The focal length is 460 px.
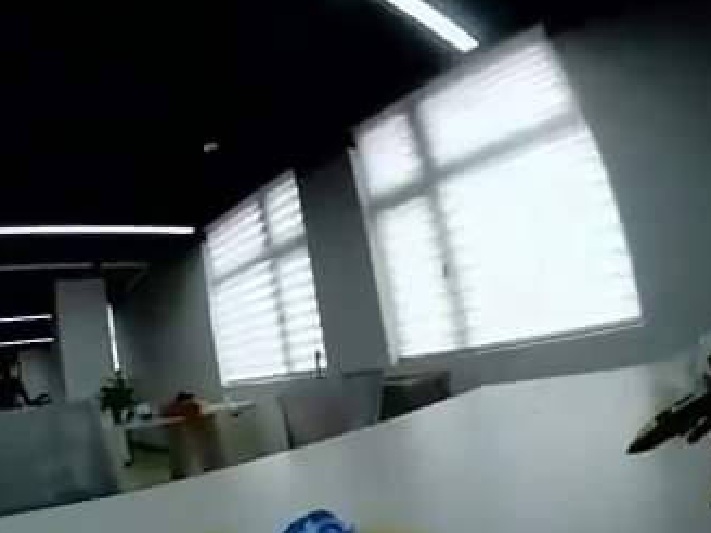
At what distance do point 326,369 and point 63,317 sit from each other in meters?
3.396

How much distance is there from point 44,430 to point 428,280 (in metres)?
2.433

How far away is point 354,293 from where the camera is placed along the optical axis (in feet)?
11.286

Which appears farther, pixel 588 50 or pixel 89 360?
pixel 89 360

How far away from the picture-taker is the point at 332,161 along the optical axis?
3621 mm

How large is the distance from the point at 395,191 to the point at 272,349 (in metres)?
1.923

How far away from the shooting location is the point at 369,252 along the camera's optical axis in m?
3.342

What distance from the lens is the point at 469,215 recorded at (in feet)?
9.271

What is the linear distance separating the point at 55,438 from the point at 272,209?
3256 millimetres

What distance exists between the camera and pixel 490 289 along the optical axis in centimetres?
271.4

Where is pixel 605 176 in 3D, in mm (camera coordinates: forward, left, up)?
(2184, -1356, 515)

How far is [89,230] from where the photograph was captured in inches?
153.21

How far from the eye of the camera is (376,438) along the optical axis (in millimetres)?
1297

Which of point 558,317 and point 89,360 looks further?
point 89,360

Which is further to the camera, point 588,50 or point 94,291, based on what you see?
point 94,291

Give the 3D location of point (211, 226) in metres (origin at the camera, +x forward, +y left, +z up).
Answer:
(5.025, 1.621, 0.476)

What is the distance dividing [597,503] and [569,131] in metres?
2.309

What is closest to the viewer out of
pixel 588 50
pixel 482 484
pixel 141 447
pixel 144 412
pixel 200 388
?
pixel 482 484

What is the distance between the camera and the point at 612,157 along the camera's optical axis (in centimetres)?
214.3

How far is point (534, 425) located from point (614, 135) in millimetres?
1814

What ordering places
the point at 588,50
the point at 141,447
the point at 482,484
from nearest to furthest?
the point at 482,484 < the point at 588,50 < the point at 141,447

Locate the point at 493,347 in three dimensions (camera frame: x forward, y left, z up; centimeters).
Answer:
(265.9, -83.9, -47.0)

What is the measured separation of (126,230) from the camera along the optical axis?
13.774ft
